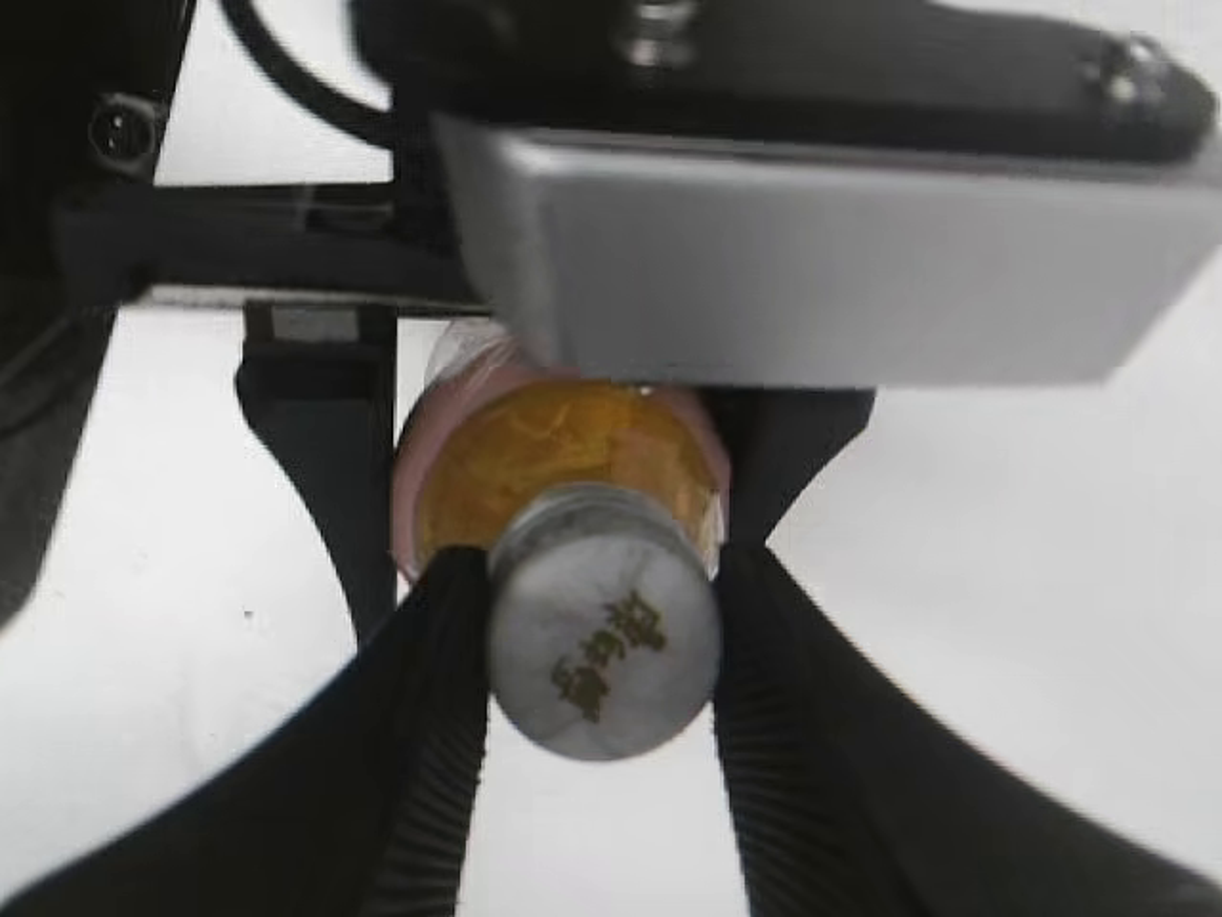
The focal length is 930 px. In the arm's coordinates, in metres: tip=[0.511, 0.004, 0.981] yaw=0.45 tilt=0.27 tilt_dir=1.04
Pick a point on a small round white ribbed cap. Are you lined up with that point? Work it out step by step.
Small round white ribbed cap: at (602, 646)
Spot straight below the gripper: (606, 620)
Error right in the picture ≈ -0.003 m
Error up in the picture ≈ 0.003 m
Picture right, in the arm's axes = (cos(yaw), sin(yaw)) = (cos(0.45), sin(0.45)) = (0.900, 0.435)
Picture up, in the arm's axes = (-sin(yaw), cos(yaw)) = (-0.435, 0.900)
Move = error right · picture right + error up · picture up = -0.003 · (0.900, 0.435) + 0.003 · (-0.435, 0.900) = (-0.004, 0.001) m
Goal = tip + move = (0.511, 0.004) + (-0.004, 0.001) = (0.507, 0.005) m
Length of the move = √((-0.004)² + 0.001²) = 0.004 m
Lined up (within 0.02 m)? 0.004 < 0.02, so yes
